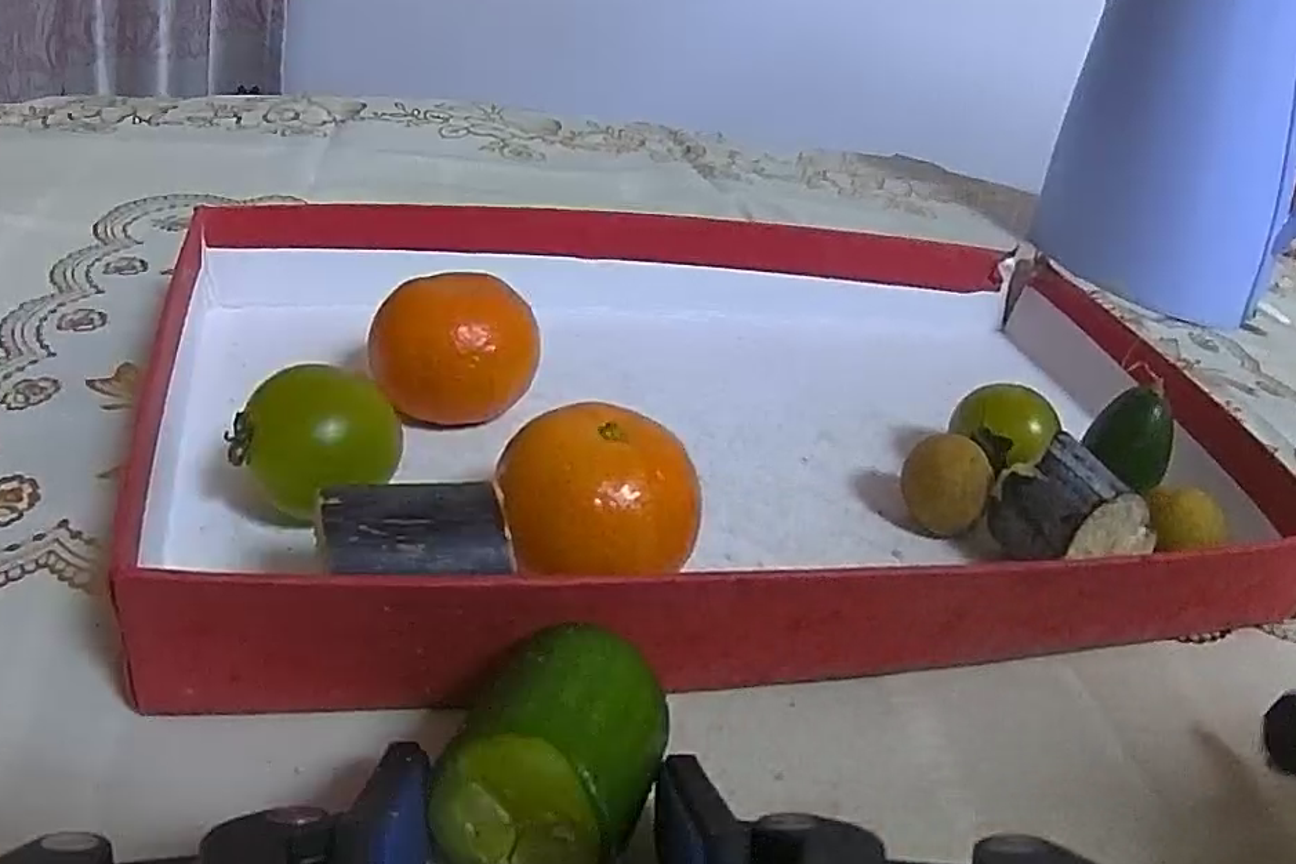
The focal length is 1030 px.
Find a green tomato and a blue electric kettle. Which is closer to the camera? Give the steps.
Green tomato: pixel (322, 439), depth ~ 21.2 cm
Blue electric kettle: pixel (1198, 122), depth ~ 44.5 cm
Comparison: 21.2 < 44.5
Closer to the camera: green tomato
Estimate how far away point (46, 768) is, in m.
0.159
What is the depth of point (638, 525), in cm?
19.7
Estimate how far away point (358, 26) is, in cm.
117.7
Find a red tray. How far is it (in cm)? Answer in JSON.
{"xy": [715, 632], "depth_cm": 18.4}
